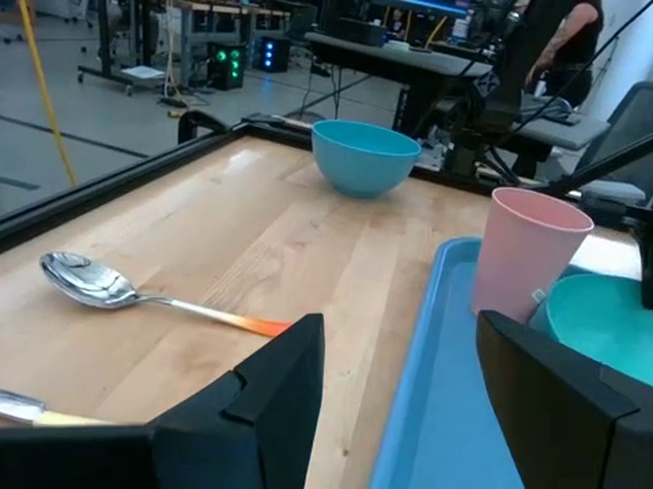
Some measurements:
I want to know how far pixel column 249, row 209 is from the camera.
Looks like 0.518 m.
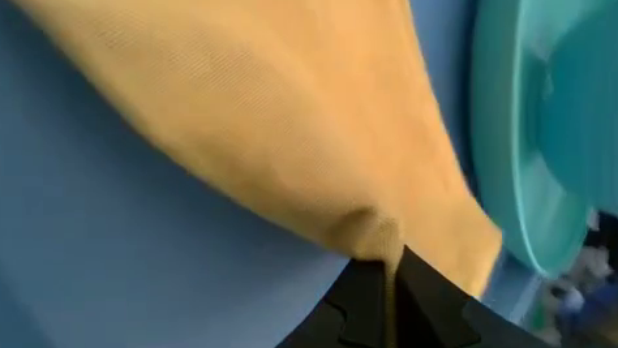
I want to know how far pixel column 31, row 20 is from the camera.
Looks like 0.088 m.
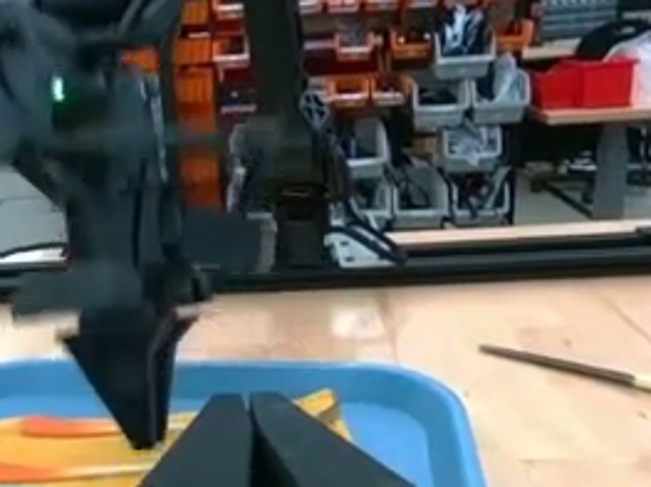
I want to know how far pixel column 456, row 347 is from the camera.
Looks like 0.628 m.
